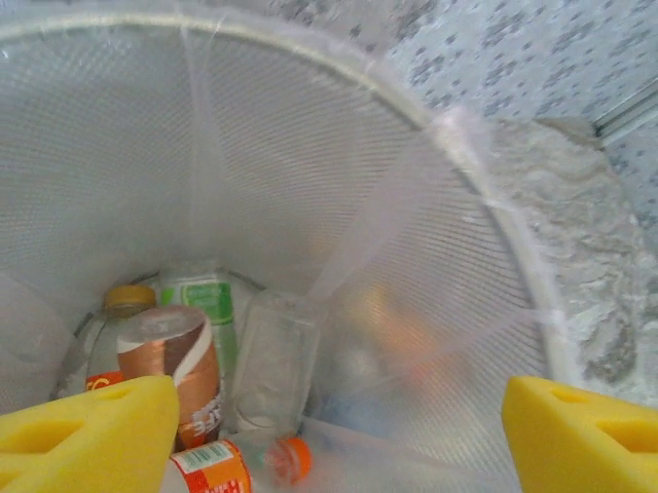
Prompt: The spot at pixel (x=466, y=353) closer than 96 mm to the lens?
Response: no

Prompt: The spot at pixel (x=70, y=359) closer than 130 mm to the lens?
Response: no

Prompt: The spot at pixel (x=162, y=356) closer than 100 mm to the lens?
Response: no

Prompt: The spot at pixel (x=423, y=466) closer than 300 mm to the lens?
Response: yes

Prompt: The spot at pixel (x=260, y=308) closer than 600 mm to the lens?
Response: yes

Prompt: The spot at pixel (x=525, y=51) closer than 600 mm to the lens?
Response: yes

Prompt: How far is it from the spot at pixel (x=70, y=359) over to the spot at pixel (x=162, y=356)? Report lengths in millimeters. Number only.
Response: 140

Prompt: Compute the depth of the spot at pixel (x=291, y=206) in camera coordinates. Report lengths in millimeters. Number only.
Response: 246

